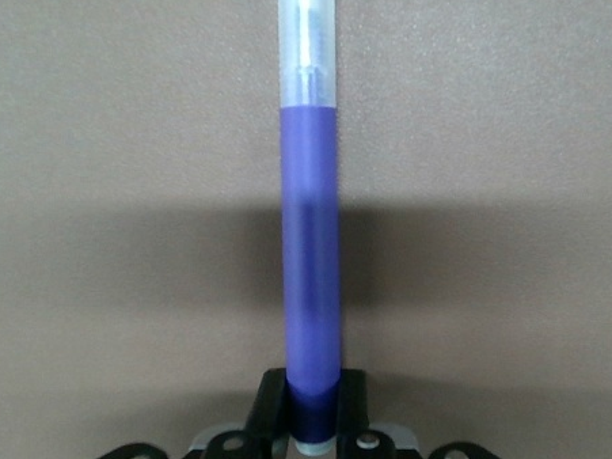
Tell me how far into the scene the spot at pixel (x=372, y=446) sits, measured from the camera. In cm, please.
approximately 11.8 centimetres
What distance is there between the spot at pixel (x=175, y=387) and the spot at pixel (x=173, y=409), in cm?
approximately 0.7 centimetres
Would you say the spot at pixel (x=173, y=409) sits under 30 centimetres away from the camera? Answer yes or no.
yes
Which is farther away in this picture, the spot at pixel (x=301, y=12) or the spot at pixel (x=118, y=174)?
the spot at pixel (x=118, y=174)
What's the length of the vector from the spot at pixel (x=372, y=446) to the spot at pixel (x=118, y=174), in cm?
approximately 9.9 centimetres
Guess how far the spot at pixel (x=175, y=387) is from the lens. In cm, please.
approximately 15.9 centimetres
